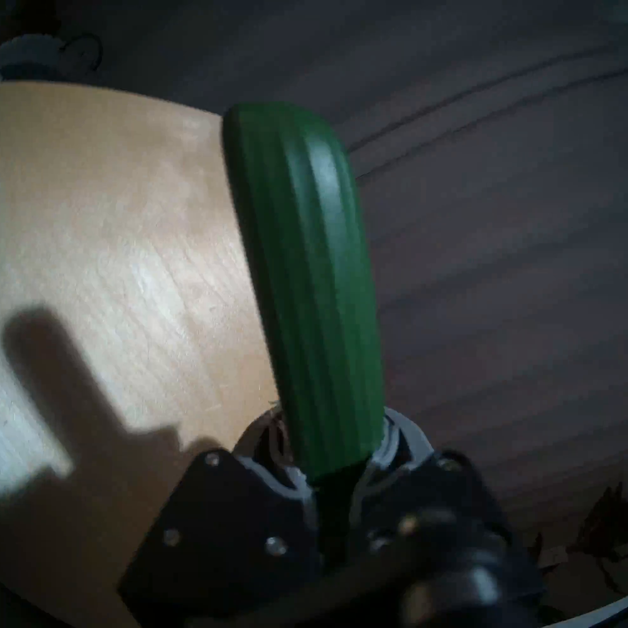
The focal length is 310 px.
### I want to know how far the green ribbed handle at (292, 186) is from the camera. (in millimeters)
61

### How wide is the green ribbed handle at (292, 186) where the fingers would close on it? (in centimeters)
2.8

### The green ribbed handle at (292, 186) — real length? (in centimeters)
9.2

